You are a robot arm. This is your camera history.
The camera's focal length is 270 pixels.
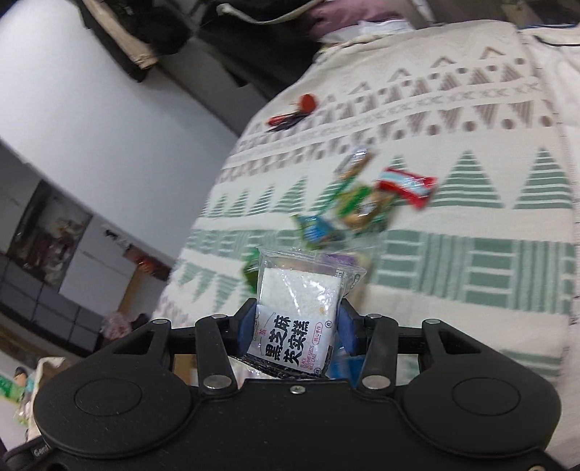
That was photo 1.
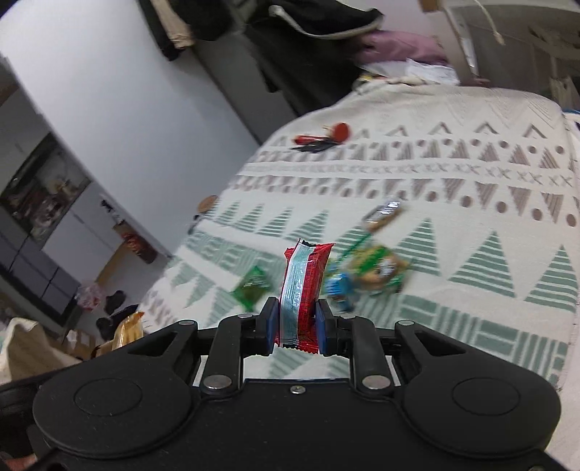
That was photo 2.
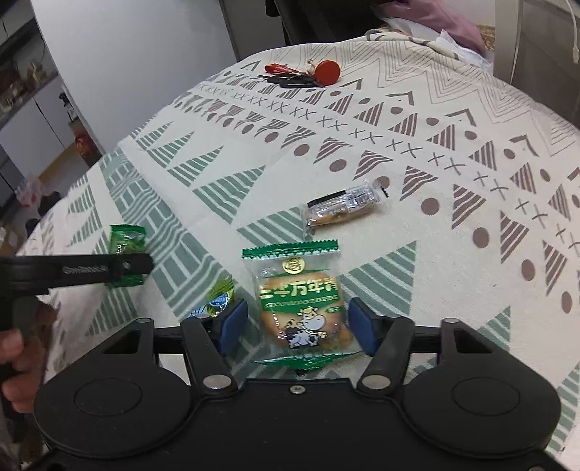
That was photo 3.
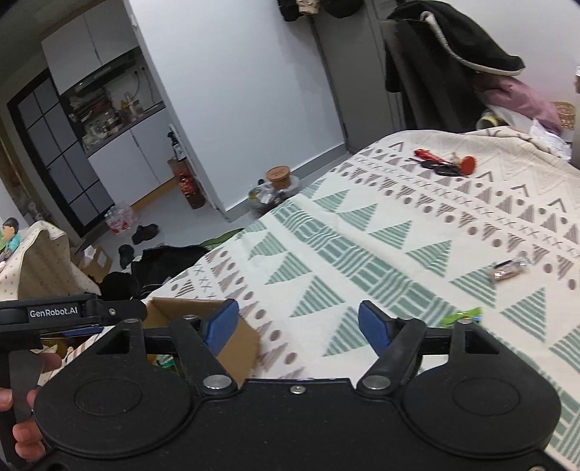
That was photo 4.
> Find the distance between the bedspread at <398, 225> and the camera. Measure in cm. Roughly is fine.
~43 cm
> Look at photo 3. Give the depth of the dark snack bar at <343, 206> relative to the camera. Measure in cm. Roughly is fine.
~19 cm
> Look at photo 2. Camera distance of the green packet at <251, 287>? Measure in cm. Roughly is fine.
~36 cm
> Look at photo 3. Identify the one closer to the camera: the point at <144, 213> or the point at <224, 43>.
the point at <144, 213>
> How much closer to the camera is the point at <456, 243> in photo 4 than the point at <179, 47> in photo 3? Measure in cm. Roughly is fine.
70 cm
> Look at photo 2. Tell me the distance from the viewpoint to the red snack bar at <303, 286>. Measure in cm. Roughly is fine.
~14 cm
